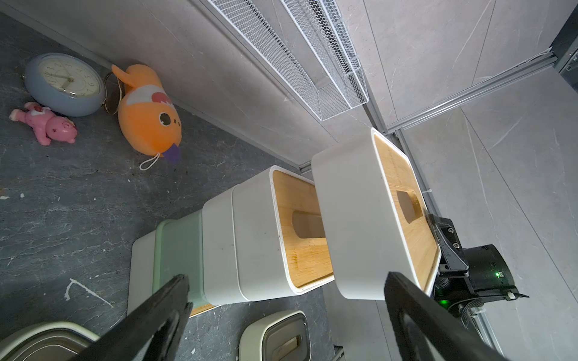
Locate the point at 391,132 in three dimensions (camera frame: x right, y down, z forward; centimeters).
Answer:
(44.0, -16.0, 86.5)

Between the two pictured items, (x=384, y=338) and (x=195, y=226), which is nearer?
(x=195, y=226)

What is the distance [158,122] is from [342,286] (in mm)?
379

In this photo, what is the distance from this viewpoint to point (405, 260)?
0.131 m

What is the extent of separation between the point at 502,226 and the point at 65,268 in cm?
103.9

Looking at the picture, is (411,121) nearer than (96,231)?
No

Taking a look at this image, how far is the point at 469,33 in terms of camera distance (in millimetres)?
538

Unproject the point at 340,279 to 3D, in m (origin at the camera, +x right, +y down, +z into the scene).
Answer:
(0.041, 0.078, 0.159)

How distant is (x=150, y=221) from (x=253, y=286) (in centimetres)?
29.9

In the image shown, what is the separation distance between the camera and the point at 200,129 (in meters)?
0.566

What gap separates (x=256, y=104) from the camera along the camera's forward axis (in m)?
0.629

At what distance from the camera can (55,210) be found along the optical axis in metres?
0.290

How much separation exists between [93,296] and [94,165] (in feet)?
0.631

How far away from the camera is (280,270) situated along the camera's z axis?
0.590ft

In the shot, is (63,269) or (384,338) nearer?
(63,269)

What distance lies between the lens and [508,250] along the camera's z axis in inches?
24.02

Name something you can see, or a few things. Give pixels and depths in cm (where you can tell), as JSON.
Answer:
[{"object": "pink toy", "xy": [47, 125]}, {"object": "clock", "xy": [64, 83], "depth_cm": 30.7}, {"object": "orange fish toy", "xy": [150, 115], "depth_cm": 35.2}]

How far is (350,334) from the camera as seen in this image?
79.4 cm
